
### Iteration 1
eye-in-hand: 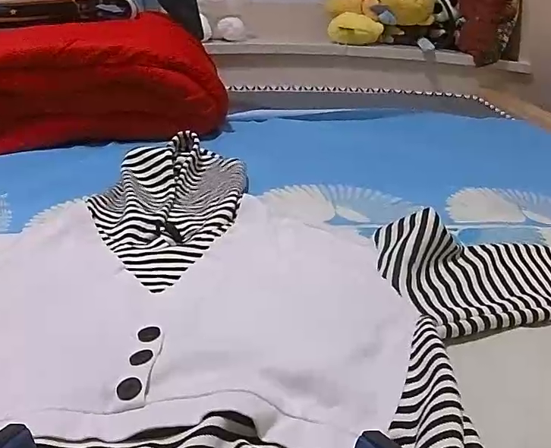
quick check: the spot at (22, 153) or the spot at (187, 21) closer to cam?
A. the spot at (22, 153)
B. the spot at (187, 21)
A

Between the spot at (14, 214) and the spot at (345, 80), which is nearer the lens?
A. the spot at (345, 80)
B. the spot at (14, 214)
B

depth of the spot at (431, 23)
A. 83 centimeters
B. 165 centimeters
B

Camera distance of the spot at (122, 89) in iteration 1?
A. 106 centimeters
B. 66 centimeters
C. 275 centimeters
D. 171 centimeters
A


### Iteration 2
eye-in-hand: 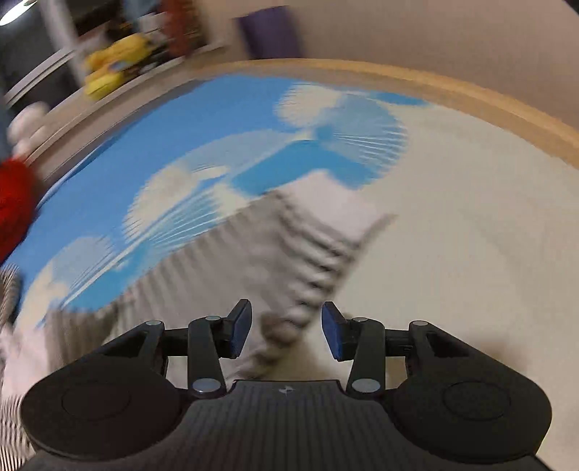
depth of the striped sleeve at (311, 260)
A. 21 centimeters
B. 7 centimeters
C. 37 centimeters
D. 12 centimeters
A

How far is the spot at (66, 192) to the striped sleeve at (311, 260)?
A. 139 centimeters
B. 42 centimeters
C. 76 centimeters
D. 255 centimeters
C


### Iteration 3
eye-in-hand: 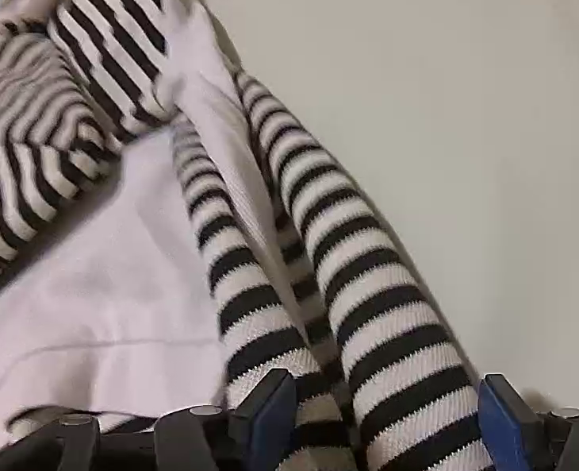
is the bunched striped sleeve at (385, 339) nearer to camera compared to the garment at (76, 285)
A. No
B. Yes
B

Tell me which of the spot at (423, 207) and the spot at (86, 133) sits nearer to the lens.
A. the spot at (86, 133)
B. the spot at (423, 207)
B

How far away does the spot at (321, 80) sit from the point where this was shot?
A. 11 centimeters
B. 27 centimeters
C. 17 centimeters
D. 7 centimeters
B


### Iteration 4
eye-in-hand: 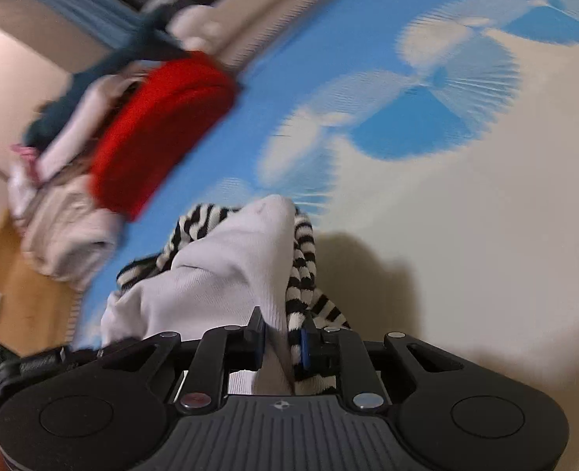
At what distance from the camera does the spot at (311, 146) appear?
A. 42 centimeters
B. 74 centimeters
A

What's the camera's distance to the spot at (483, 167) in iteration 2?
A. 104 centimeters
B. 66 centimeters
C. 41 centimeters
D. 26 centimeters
D

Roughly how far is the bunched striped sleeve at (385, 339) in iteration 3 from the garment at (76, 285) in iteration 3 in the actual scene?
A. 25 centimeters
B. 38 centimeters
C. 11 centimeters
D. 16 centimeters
D

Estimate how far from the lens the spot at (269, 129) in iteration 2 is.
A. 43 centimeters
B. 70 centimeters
A

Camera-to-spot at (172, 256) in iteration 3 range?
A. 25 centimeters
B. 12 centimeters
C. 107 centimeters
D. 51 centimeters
A

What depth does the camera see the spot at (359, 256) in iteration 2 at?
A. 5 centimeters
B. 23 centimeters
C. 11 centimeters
B

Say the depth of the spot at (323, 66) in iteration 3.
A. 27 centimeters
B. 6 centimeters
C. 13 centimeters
A

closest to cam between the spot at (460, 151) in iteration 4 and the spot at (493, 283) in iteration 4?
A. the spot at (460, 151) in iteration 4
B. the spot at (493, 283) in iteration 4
B

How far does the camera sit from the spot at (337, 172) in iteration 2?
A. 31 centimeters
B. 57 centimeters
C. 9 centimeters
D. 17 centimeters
A

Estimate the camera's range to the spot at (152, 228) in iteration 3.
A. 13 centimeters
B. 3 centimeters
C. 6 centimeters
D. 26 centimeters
D

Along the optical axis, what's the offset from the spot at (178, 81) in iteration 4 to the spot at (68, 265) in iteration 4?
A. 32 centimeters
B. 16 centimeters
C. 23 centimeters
A

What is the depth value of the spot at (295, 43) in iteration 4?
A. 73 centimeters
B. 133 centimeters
A

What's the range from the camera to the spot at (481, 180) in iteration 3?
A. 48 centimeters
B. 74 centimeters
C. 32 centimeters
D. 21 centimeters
D

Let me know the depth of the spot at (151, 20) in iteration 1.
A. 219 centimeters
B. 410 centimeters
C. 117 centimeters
C

